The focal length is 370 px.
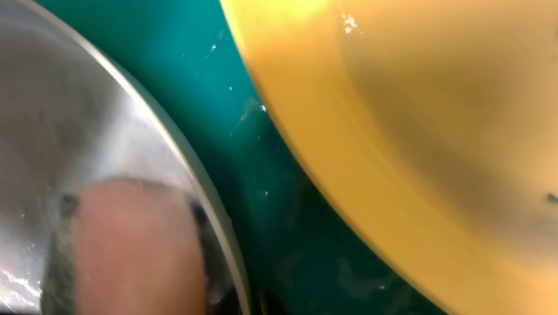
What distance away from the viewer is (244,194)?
0.305 feet

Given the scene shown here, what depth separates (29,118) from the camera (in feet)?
0.34

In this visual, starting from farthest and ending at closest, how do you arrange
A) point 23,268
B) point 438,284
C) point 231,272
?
point 23,268, point 231,272, point 438,284

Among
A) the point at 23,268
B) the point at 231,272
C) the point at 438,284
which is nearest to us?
the point at 438,284

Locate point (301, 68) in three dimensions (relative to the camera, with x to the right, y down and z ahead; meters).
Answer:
(0.004, -0.017, 0.070)

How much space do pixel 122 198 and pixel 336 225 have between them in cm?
5.5

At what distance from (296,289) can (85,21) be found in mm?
89

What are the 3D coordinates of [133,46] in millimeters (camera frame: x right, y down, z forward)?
(-37, -28, 93)

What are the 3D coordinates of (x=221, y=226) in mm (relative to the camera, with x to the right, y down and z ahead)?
(-14, 17, 89)

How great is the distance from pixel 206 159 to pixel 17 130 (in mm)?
61

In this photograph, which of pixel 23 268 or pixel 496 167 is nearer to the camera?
pixel 496 167

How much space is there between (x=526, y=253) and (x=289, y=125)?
0.05 m

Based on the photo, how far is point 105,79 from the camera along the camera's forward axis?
9.3 cm

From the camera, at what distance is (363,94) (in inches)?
2.93

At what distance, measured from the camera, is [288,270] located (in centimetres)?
9.4

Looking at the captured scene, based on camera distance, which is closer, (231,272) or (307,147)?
(307,147)

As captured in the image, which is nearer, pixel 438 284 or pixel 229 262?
pixel 438 284

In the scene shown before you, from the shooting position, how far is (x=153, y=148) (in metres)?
0.09

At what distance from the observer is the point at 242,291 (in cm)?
8.6

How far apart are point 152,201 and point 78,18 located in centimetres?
5.2

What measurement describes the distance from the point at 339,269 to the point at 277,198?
0.90 inches

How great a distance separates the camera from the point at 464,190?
0.07 m

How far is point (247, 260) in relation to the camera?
0.10 meters
